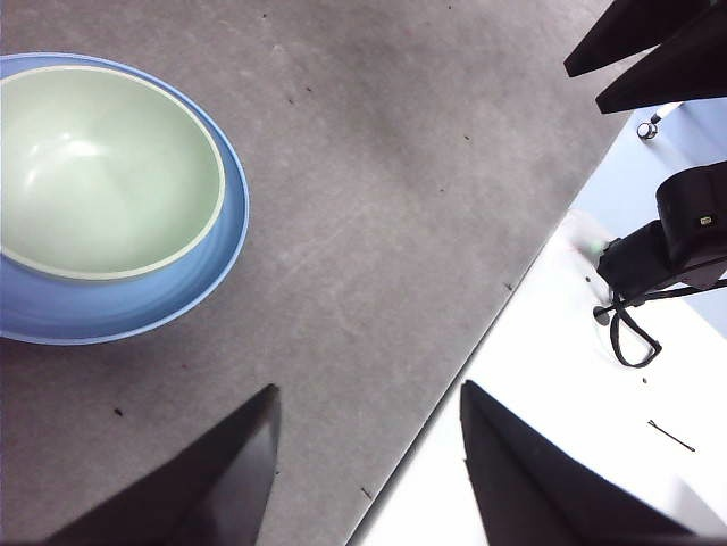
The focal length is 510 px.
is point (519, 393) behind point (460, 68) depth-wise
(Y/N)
N

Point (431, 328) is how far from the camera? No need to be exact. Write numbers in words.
four hundred eight millimetres

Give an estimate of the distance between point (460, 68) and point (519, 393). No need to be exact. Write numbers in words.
three hundred fifty millimetres

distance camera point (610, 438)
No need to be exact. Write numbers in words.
four hundred thirty-nine millimetres

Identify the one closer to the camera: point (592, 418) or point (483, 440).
point (483, 440)

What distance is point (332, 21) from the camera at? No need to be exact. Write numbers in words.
five hundred three millimetres

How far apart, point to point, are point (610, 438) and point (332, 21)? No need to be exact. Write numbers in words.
four hundred fifty-eight millimetres

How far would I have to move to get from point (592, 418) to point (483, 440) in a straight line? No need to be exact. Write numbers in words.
three hundred eighty-seven millimetres

